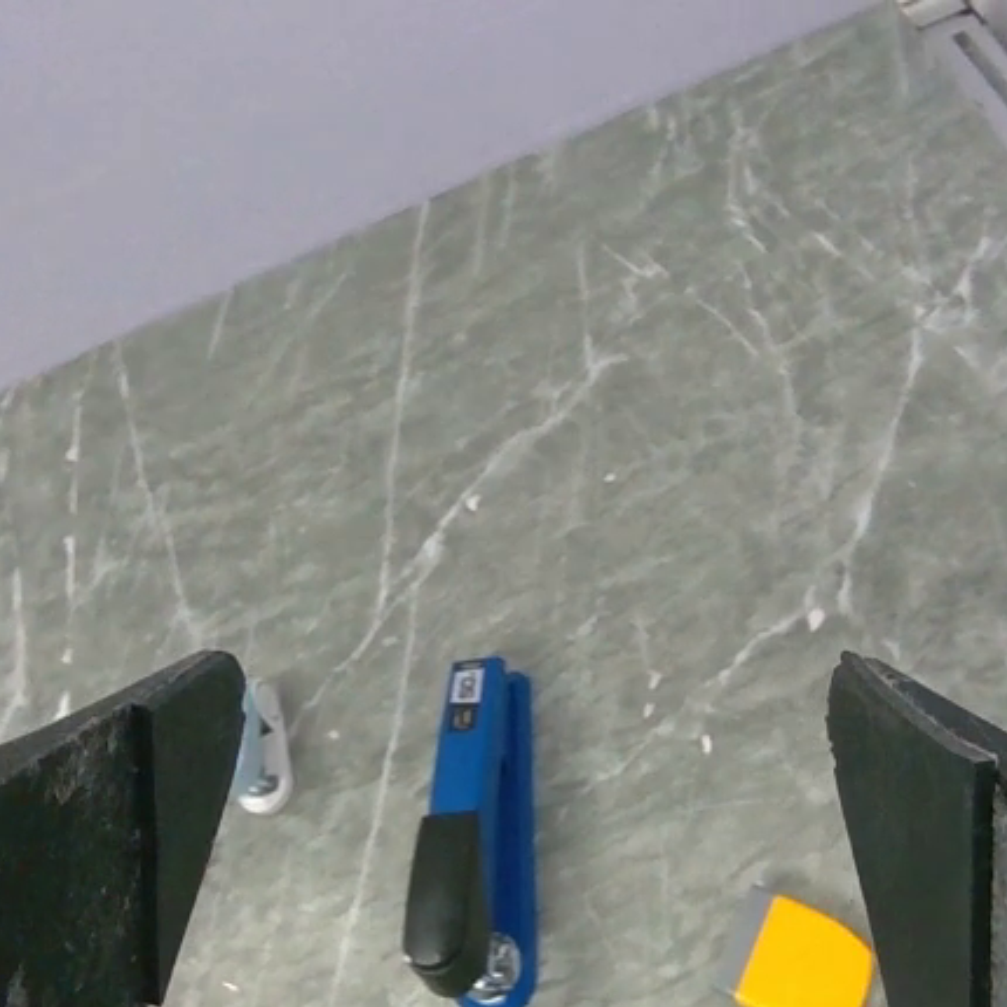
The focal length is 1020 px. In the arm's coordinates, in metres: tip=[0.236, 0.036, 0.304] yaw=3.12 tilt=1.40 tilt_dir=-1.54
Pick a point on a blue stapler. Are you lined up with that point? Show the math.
Blue stapler: at (474, 888)
Spot straight below the gripper: (780, 964)
Error right in the image: about -0.110 m
Error up in the image: about 0.027 m
Image right, in the arm's axes = (cos(yaw), sin(yaw)) = (cos(3.12), sin(3.12)) = (-1.000, 0.022)
Image up, in the arm's axes = (-sin(yaw), cos(yaw)) = (-0.022, -1.000)
Move = error right * image right + error up * image up = -0.110 * (-1.000, 0.022) + 0.027 * (-0.022, -1.000) = (0.109, -0.029) m
Goal = tip + move = (0.236, 0.036) + (0.109, -0.029) = (0.345, 0.007) m
Length of the move = sqrt(0.109^2 + (-0.029)^2) = 0.113 m
Lined up (within 0.02 m)? 0.113 >= 0.02, so no
